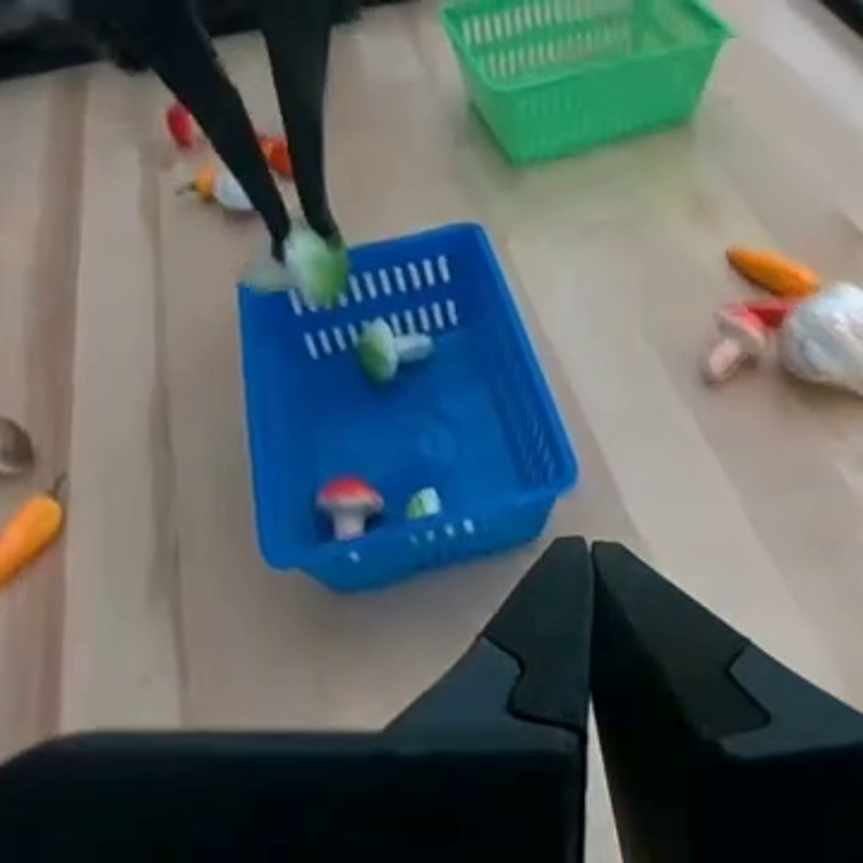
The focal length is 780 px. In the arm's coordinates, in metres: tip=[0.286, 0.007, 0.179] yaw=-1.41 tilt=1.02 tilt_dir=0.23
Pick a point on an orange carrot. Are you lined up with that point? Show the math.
Orange carrot: pixel (770, 272)
Going straight down, the gripper lands at: (616, 840)
Error right in the picture ≈ 0.097 m
Error up in the picture ≈ 0.260 m
Picture right, in the arm's axes = (cos(yaw), sin(yaw)) = (cos(-1.41), sin(-1.41)) = (0.160, -0.987)
Picture up, in the arm's axes = (-sin(yaw), cos(yaw)) = (0.987, 0.160)
Move = error right × picture right + error up × picture up = 0.097 × (0.160, -0.987) + 0.260 × (0.987, 0.160) = (0.272, -0.054) m
Goal = tip + move = (0.286, 0.007) + (0.272, -0.054) = (0.558, -0.047) m
Distance to move = √(0.272² + (-0.054)²) = 0.277 m
Lined up (within 0.02 m)? 0.277 ≥ 0.02, so no
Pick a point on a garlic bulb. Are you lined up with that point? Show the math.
Garlic bulb: pixel (842, 334)
Going straight down, the gripper lands at: (616, 840)
Error right in the picture ≈ 0.110 m
Error up in the picture ≈ 0.189 m
Picture right, in the arm's axes = (cos(yaw), sin(yaw)) = (cos(-1.41), sin(-1.41)) = (0.160, -0.987)
Picture up, in the arm's axes = (-sin(yaw), cos(yaw)) = (0.987, 0.160)
Move = error right × picture right + error up × picture up = 0.110 × (0.160, -0.987) + 0.189 × (0.987, 0.160) = (0.204, -0.078) m
Goal = tip + move = (0.286, 0.007) + (0.204, -0.078) = (0.490, -0.071) m
Distance to move = √(0.204² + (-0.078)²) = 0.218 m
Lined up (within 0.02 m)? 0.218 ≥ 0.02, so no
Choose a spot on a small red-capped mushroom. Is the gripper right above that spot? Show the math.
Small red-capped mushroom: pixel (351, 502)
Going straight down, the gripper lands at: (616, 840)
Error right in the picture ≈ -0.097 m
Error up in the picture ≈ 0.117 m
Picture right, in the arm's axes = (cos(yaw), sin(yaw)) = (cos(-1.41), sin(-1.41)) = (0.160, -0.987)
Picture up, in the arm's axes = (-sin(yaw), cos(yaw)) = (0.987, 0.160)
Move = error right × picture right + error up × picture up = -0.097 × (0.160, -0.987) + 0.117 × (0.987, 0.160) = (0.100, 0.114) m
Goal = tip + move = (0.286, 0.007) + (0.100, 0.114) = (0.386, 0.121) m
Distance to move = √(0.100² + 0.114²) = 0.152 m
Lined up (within 0.02 m)? 0.152 ≥ 0.02, so no
